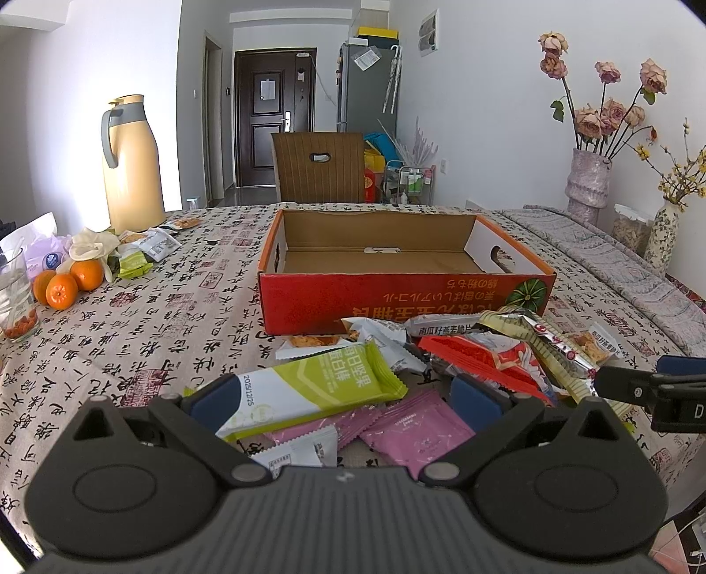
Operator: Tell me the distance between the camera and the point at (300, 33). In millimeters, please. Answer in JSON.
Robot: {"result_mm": 3487}
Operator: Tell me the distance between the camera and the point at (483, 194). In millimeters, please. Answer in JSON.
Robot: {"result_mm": 1502}
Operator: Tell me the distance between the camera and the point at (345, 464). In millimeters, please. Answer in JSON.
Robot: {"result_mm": 200}
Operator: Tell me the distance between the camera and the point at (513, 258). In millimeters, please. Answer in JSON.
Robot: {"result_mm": 405}
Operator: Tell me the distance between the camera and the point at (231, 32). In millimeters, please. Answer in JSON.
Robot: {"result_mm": 3286}
